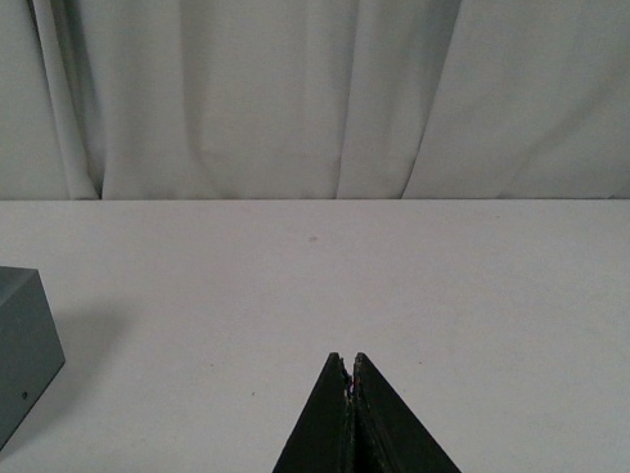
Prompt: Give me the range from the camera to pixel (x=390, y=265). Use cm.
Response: roughly 47.9cm

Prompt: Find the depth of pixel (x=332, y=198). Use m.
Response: roughly 0.600m

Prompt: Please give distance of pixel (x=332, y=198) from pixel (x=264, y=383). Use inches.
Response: roughly 11.8in

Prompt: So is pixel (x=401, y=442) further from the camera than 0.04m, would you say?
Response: yes

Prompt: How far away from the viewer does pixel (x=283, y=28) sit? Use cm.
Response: roughly 48.4cm

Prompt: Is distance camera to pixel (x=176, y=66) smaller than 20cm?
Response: no

